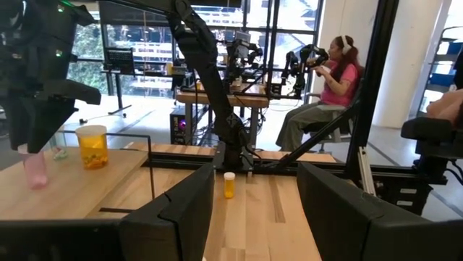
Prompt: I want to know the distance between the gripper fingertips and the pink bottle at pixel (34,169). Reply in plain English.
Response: Straight-line range from the fingertips to the pink bottle at pixel (34,169): 36.7 cm.

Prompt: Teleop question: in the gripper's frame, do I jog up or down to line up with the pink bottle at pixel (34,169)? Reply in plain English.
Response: To aim directly at the pink bottle at pixel (34,169), the end effector must shift, in its own frame, down.

